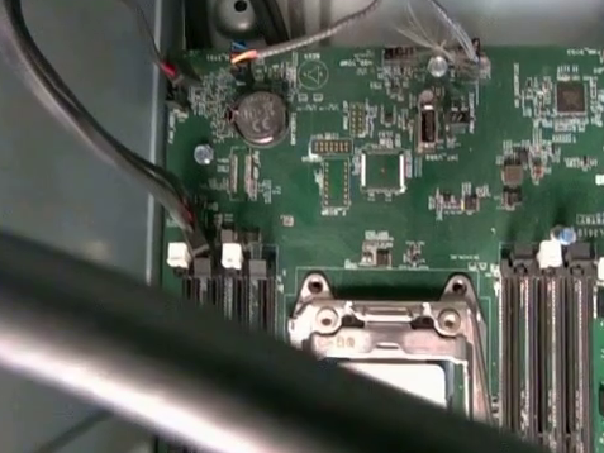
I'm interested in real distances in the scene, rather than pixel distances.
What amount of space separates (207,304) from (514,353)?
119 mm

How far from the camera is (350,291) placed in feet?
0.641

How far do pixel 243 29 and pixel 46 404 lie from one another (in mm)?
161

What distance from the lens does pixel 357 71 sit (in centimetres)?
19.7

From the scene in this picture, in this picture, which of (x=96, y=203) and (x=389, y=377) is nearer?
(x=96, y=203)

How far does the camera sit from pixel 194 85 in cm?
19.5

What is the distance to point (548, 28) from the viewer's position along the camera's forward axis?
20.0 centimetres

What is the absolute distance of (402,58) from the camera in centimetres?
19.0

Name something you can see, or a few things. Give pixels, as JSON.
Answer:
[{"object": "cpu", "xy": [407, 378]}]

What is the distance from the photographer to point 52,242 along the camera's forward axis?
0.140 m

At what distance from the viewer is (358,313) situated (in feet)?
0.619

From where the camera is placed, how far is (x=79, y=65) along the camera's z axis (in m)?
0.150

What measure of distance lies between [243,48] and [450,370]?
0.467 feet

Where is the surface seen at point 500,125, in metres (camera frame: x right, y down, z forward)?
(0.078, -0.039, 0.189)

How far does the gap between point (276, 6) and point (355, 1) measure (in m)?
0.034

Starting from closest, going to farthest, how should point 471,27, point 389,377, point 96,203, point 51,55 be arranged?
point 51,55
point 96,203
point 389,377
point 471,27

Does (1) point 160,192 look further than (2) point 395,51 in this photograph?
No

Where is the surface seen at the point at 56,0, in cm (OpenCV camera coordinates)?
(-6.7, -6.2, 13.8)
